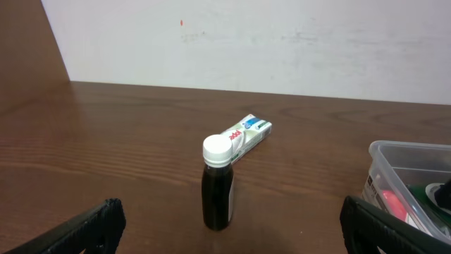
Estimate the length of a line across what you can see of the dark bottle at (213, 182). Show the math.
Physical size ~ 3.4 cm
Edges: (201, 182), (232, 183)
Apparent size = sqrt((232 - 201)**2 + (183 - 182)**2) = 31 px
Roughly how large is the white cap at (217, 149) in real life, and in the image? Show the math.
Physical size ~ 3.2 cm
Edges: (217, 135), (217, 166)
Apparent size = 166 - 135 = 31 px
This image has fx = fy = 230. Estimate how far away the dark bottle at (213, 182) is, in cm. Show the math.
Distance = focal length * physical size / apparent size = 230 * 3.4 / 31 = 25.2 cm
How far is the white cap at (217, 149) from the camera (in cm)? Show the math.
Distance = focal length * physical size / apparent size = 230 * 3.2 / 31 = 23.7 cm
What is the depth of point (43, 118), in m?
0.482
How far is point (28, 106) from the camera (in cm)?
52.7
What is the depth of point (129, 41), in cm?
58.9
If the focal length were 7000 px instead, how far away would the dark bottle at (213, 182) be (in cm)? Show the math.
Distance = focal length * physical size / apparent size = 7000 * 3.4 / 31 = 767.7 cm
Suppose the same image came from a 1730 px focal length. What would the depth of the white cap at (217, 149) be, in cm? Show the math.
Distance = focal length * physical size / apparent size = 1730 * 3.2 / 31 = 178.6 cm
